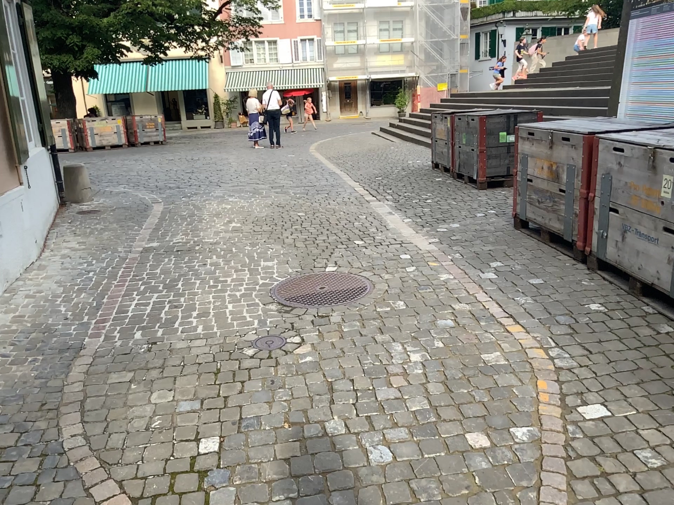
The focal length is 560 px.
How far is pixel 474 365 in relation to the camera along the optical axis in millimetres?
2787

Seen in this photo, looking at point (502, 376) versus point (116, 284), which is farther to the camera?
point (116, 284)

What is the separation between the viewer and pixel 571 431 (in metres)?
2.26

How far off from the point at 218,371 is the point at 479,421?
4.27 feet

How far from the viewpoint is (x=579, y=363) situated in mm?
2752

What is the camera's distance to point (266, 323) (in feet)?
11.1

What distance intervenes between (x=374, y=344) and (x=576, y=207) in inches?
82.7

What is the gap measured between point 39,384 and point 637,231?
3.46m

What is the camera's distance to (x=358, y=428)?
2.34 m

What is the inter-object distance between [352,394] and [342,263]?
6.23 feet

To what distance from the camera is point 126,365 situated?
294 centimetres

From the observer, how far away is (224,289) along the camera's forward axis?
3.95 m

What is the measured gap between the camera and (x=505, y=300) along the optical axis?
355 cm

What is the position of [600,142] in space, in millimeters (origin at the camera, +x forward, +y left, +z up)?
(3783, -1816, 748)

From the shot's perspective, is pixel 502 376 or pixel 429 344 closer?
pixel 502 376

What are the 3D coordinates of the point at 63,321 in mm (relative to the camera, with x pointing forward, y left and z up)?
(3510, 1679, -427)

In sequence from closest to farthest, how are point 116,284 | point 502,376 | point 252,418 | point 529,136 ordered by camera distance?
1. point 252,418
2. point 502,376
3. point 116,284
4. point 529,136

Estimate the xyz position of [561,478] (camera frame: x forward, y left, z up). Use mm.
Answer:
(2006, -822, -810)

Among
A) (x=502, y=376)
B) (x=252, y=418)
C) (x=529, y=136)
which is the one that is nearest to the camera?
(x=252, y=418)

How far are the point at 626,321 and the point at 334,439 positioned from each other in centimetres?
193

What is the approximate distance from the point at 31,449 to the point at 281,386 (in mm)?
1072

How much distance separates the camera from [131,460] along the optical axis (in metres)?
2.20

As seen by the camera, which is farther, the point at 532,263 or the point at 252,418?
the point at 532,263
